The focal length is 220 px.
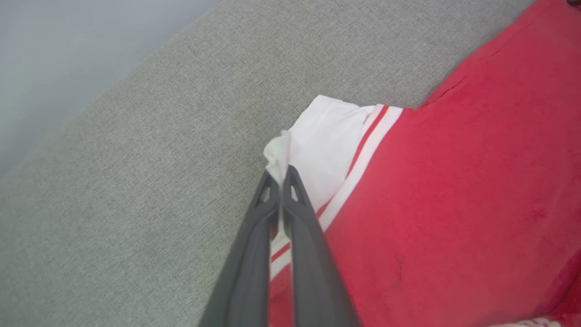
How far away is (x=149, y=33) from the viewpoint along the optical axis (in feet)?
0.98

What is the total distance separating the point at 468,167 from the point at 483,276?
0.278 feet

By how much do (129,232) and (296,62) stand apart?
198 mm

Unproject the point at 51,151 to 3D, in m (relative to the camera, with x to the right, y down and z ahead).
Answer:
(-0.220, -0.004, 0.192)

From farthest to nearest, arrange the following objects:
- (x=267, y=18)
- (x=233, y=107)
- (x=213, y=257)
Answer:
(x=267, y=18), (x=233, y=107), (x=213, y=257)

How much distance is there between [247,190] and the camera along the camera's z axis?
6.89 inches

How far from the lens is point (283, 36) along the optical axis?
0.21 meters

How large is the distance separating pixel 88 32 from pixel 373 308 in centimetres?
41.1

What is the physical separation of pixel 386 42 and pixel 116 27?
0.32 meters

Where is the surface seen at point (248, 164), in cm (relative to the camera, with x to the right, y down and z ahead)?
(-3.4, 0.7, 18.0)

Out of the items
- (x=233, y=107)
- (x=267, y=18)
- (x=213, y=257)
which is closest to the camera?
(x=213, y=257)

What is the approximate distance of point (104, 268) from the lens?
16.4 centimetres

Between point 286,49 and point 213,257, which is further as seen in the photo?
point 286,49

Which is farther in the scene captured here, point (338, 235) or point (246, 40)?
point (246, 40)

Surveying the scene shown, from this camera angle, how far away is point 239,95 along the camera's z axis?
0.639ft

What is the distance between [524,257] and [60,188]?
390 millimetres

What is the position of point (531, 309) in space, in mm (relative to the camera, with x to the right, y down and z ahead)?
(190, 122, 161)

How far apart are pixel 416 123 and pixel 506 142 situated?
0.08m

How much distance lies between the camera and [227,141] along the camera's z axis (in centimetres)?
18.5

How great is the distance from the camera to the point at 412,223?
16.9 cm

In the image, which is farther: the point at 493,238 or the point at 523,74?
the point at 523,74

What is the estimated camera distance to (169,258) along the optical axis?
165 mm

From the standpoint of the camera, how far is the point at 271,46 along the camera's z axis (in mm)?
207
